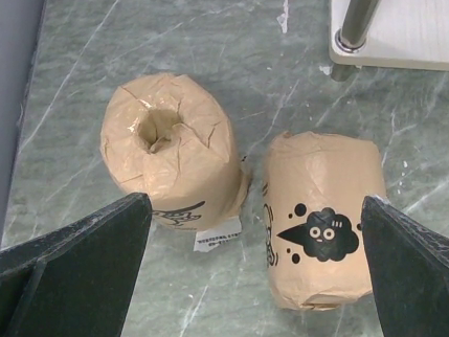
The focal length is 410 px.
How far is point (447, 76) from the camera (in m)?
0.462
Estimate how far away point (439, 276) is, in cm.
8.7
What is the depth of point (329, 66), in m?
0.462
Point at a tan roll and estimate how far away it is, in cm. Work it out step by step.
Pixel: (169, 148)
Opposite edges: (111, 174), (233, 133)
Apparent size = √((233 − 111)² + (174 − 133)²) = 129 px
True size ≈ 9.5 cm
Depth = focal length × true size ÷ apparent size = 410 × 9.5 ÷ 129 = 30.2 cm
